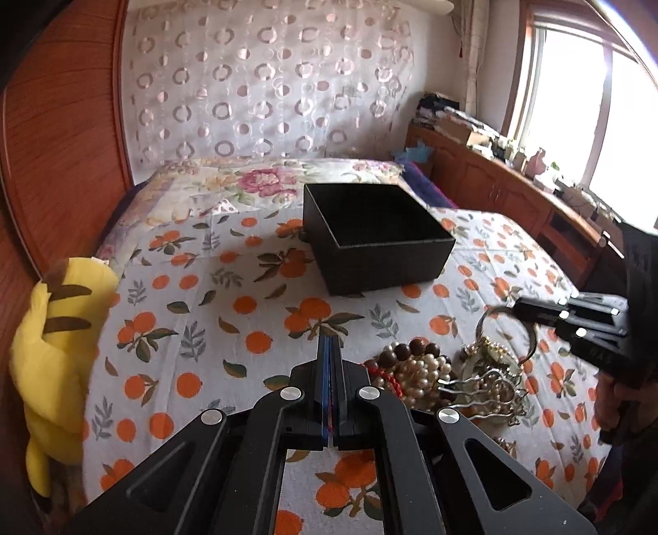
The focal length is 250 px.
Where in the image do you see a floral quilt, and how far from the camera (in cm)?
(255,185), 100.8 cm

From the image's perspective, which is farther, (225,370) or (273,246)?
(273,246)

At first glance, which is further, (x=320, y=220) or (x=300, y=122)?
(x=300, y=122)

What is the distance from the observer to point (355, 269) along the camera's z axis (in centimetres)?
21.6

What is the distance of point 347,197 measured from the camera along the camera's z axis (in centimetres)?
30.0

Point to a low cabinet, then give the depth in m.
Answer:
(514, 198), 1.131 m

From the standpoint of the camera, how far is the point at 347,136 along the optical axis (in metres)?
1.902

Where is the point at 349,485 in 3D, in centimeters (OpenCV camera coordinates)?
(1.3, 13.0, 12.1)

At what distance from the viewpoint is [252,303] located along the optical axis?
0.220 m

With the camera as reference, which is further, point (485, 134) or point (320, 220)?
point (485, 134)

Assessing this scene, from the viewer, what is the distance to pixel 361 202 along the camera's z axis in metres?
0.309

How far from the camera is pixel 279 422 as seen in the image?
63 millimetres

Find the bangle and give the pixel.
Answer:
(494, 315)

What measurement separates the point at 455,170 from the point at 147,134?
2408 millimetres

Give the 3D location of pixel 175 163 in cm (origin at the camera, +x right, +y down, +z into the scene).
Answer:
(-82.5, -63.0, 107.3)

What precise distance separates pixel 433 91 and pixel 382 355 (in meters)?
2.523

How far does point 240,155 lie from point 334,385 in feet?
7.002

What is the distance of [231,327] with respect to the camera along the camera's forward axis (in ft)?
0.655

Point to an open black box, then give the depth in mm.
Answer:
(370,235), 312 mm

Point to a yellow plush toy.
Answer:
(58, 354)

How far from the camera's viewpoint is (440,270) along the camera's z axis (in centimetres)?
25.5

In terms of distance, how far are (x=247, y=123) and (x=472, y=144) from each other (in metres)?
1.690
